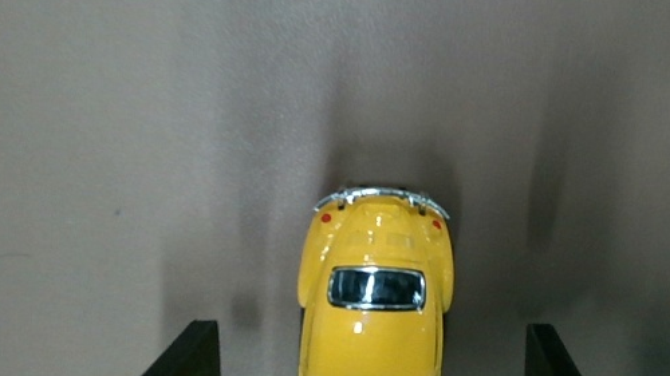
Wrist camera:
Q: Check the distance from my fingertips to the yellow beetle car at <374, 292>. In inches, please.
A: My estimate: 1.7 inches.
